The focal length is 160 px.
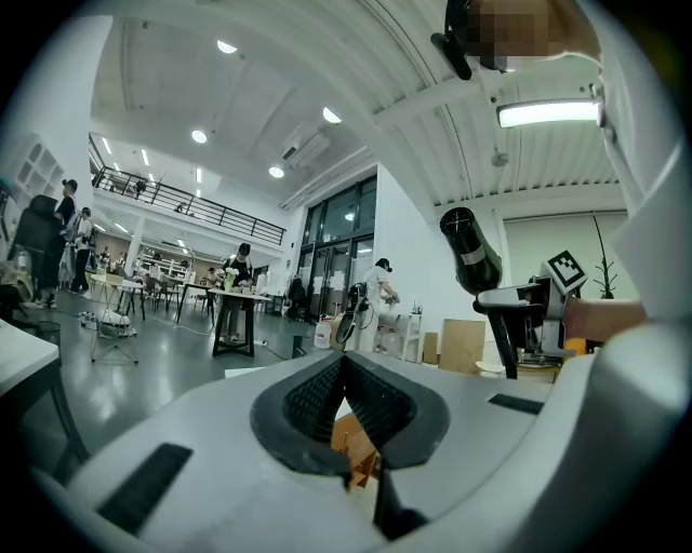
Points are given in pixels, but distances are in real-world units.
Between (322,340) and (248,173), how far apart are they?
22.468 feet

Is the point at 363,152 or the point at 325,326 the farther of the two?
the point at 363,152

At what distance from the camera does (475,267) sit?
20.5cm

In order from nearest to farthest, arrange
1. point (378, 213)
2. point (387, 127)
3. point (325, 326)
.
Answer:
point (387, 127) → point (325, 326) → point (378, 213)

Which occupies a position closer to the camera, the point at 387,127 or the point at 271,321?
the point at 387,127

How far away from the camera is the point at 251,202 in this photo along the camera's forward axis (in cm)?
597.9

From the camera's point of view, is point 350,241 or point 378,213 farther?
point 350,241

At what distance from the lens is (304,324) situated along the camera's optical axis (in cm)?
471.0

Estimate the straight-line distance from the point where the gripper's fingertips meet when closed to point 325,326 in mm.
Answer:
2803

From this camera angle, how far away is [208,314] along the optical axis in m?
3.321

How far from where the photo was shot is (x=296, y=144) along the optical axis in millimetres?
3853

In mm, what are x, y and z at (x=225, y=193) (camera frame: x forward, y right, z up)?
(5241, -4619, 3080)

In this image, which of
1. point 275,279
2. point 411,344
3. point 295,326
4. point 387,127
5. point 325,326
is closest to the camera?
point 387,127

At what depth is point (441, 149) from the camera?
4.885 ft

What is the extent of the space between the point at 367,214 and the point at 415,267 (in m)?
2.404

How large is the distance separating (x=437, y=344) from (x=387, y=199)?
3.140 meters

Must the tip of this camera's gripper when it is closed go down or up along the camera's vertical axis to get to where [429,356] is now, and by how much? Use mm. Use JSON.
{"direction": "down", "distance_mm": 1296}

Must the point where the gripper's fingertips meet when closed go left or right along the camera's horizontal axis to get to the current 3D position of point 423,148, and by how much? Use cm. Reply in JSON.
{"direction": "right", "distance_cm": 95.5}

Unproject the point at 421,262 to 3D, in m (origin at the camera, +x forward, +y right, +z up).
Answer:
(2.725, 1.404, 0.153)

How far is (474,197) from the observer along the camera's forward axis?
7.046 feet

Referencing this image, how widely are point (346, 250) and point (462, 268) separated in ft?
14.604

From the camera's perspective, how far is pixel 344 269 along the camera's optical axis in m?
4.491

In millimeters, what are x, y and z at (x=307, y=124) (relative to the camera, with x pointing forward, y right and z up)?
(3597, -980, 4157)

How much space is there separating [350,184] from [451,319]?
481.0 cm

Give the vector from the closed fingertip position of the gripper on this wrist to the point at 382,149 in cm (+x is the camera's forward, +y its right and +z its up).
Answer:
(130.9, 40.3, 131.6)

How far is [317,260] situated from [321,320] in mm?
2838

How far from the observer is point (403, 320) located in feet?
7.668
